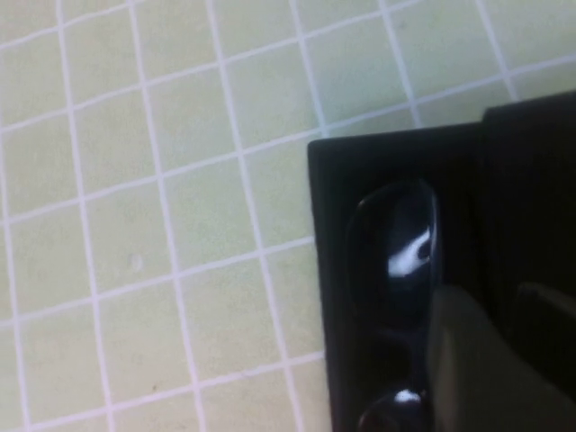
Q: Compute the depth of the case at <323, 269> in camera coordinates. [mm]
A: About 227 mm.
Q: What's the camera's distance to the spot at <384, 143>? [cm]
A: 21.9 cm from the camera.
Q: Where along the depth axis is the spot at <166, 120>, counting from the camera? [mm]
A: 271 mm.
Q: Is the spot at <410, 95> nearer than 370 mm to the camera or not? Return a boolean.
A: True
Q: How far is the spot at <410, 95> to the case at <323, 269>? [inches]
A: Roughly 3.7 in in a straight line.
